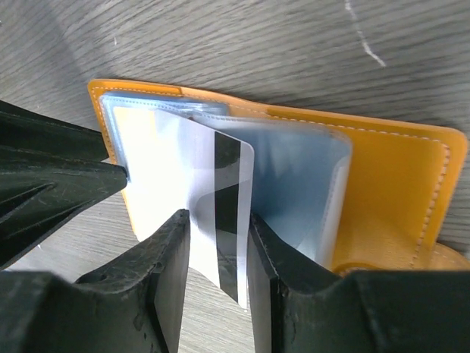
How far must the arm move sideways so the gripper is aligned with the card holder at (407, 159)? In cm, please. Right 5.9 centimetres
